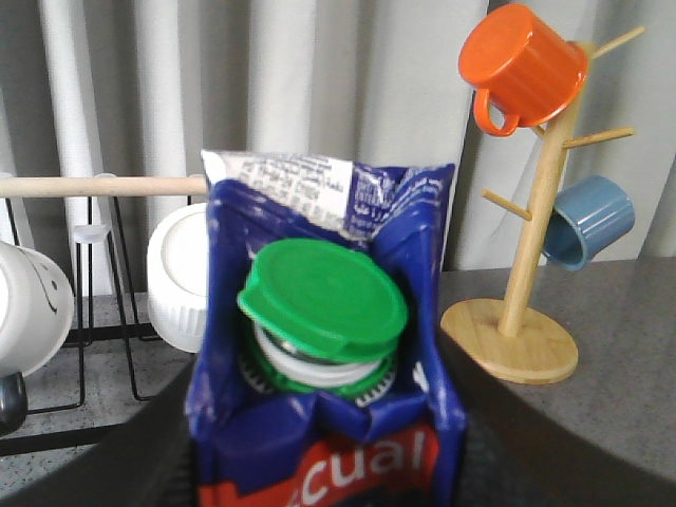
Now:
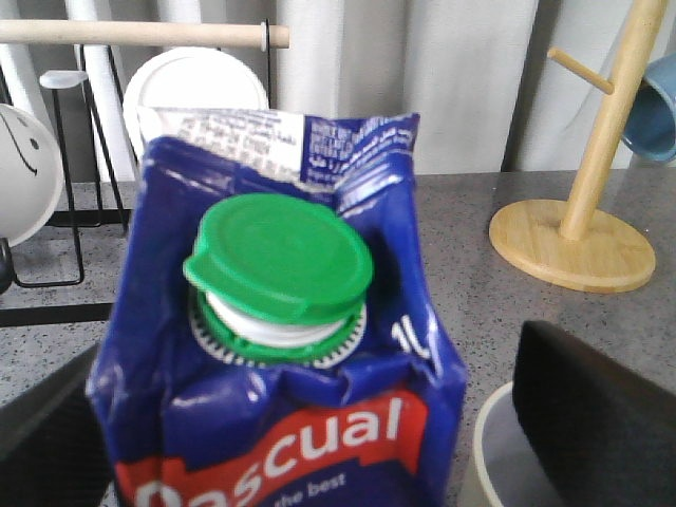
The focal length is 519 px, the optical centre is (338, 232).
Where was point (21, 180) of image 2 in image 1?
[45, 319]
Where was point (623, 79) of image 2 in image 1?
[539, 210]
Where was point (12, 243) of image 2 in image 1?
[26, 374]
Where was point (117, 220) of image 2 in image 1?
[102, 337]
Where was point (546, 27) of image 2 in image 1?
[472, 156]
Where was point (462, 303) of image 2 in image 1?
hidden
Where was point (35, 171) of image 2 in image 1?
[55, 310]
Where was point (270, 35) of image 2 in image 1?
hidden
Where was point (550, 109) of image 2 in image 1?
[480, 220]
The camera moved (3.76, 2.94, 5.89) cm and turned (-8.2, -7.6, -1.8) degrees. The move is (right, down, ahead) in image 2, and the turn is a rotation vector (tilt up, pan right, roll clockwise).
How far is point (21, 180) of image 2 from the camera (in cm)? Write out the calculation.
In image 1: (45, 319)
Lens distortion: small
With the camera's turn undone = (45, 319) rotated by (8.2, 7.6, 1.8) degrees = (132, 233)
Disparity in x = 132 - 21 = 111 px
Pixels from centre = 132 - 338 = -206 px
Depth = (focal length × move right - pixels from centre × move ahead) / disparity = (519 × 3.76 - (-206) × 5.89) / 111 = (1951.44 - (-1213.34)) / 111 = 3164.78 / 111 = 28.5 cm
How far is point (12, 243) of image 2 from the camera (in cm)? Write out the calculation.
In image 1: (26, 374)
Lens distortion: small
With the camera's turn undone = (26, 374) rotated by (8.2, 7.6, 1.8) degrees = (117, 282)
Disparity in x = 117 - 12 = 105 px
Pixels from centre = 117 - 338 = -221 px
Depth = (focal length × move right - pixels from centre × move ahead) / disparity = (519 × 3.76 - (-221) × 5.89) / 105 = (1951.44 - (-1301.69)) / 105 = 3253.13 / 105 = 31.0 cm
